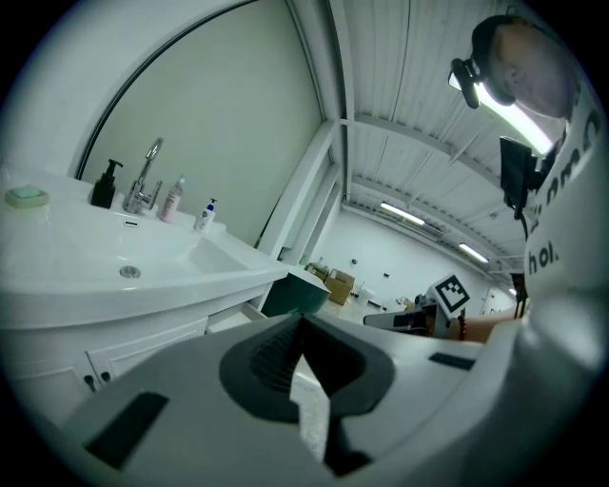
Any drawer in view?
yes

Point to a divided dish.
not in this picture

